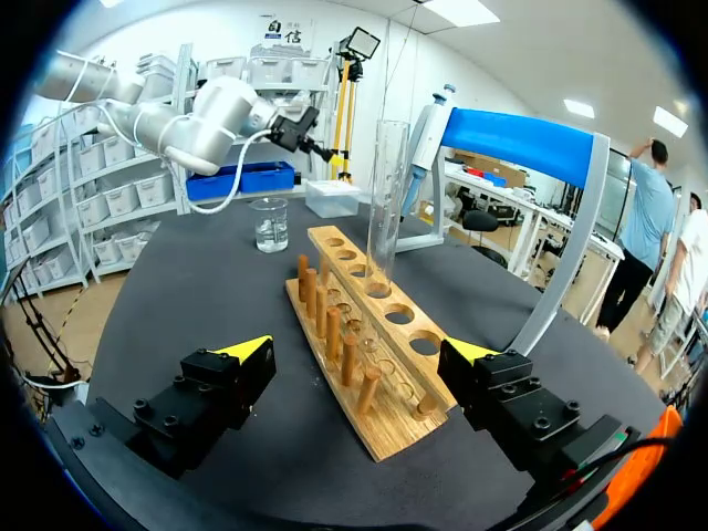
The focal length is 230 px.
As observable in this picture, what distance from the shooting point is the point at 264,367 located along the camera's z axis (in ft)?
0.288

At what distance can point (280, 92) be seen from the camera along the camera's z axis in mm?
1459

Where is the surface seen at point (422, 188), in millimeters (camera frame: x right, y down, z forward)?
(828, -914, 2896)

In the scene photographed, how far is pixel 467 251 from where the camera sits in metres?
0.457

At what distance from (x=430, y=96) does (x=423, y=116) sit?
9.690 feet

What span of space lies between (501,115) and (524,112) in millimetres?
5669

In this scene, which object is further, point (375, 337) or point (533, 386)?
point (375, 337)

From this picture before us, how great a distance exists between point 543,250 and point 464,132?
3.077m

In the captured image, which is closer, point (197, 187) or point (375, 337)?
point (375, 337)

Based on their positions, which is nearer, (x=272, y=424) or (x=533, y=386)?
(x=533, y=386)

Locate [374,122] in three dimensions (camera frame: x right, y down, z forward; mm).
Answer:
(173, -1506, 2273)

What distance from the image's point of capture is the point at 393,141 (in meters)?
0.124

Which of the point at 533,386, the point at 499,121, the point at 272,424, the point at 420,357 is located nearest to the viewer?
the point at 533,386

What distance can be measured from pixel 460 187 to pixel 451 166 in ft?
3.896

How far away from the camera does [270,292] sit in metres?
0.298

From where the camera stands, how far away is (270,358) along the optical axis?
0.096 metres

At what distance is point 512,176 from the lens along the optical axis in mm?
2643

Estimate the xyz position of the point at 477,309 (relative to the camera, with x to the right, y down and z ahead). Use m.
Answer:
(0.168, 0.072, 0.296)

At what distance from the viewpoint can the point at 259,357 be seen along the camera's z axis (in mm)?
84

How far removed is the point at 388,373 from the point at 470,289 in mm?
216

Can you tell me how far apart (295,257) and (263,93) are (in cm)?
179.2

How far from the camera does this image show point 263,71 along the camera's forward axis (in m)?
1.189

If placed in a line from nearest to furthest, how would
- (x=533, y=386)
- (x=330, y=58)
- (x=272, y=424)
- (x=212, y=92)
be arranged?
(x=533, y=386) < (x=272, y=424) < (x=212, y=92) < (x=330, y=58)
